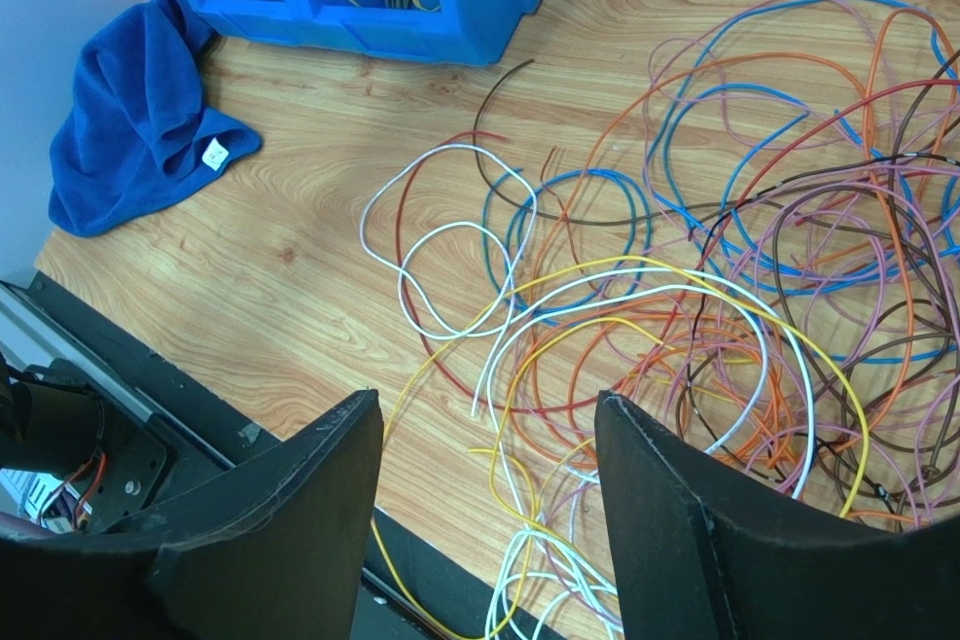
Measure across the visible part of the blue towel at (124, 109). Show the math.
Physical size ~ 16.6 cm
Edges: (93, 38), (167, 205)
Apparent size = sqrt((167 - 93)**2 + (205 - 38)**2) = 183 px
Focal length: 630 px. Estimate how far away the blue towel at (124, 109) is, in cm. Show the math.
Distance from the camera = focal length * physical size / apparent size = 630 * 16.6 / 183 = 57.1 cm
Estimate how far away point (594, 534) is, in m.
0.31
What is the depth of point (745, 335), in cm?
30.1
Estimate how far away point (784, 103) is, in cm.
32.9
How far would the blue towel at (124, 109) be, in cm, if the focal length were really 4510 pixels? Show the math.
Distance from the camera = focal length * physical size / apparent size = 4510 * 16.6 / 183 = 409.1 cm
